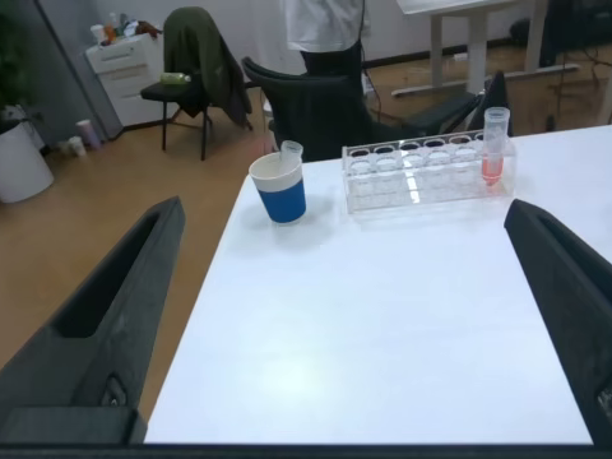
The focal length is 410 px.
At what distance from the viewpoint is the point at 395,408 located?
1.228 ft

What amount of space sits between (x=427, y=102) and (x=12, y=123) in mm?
2570

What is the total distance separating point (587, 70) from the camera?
249.9 cm

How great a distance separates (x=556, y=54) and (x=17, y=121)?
3500 millimetres

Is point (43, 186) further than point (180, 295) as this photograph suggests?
Yes

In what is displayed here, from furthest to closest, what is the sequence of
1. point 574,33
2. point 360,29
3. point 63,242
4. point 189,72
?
1. point 574,33
2. point 189,72
3. point 63,242
4. point 360,29

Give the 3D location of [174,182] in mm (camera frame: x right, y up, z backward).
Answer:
(-754, 267, -2369)

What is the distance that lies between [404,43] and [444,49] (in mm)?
315

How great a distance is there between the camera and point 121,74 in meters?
2.925

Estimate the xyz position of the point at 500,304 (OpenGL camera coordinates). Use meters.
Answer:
(0.210, -0.081, -0.441)

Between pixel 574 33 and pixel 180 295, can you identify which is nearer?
pixel 180 295

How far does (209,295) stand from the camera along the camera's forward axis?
1.781 ft

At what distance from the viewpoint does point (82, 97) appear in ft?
9.409

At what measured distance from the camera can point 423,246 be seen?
0.534 metres

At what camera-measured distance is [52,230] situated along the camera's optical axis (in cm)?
222.0

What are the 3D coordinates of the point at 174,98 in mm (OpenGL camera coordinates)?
(-754, 748, -2362)

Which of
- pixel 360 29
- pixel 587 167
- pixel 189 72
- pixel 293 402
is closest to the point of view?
pixel 293 402

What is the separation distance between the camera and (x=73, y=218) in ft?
7.475

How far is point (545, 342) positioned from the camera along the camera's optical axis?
0.396 meters

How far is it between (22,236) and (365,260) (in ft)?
7.684

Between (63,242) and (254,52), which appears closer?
(63,242)

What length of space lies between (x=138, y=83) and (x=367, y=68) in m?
1.767

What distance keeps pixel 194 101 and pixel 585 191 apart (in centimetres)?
230.1
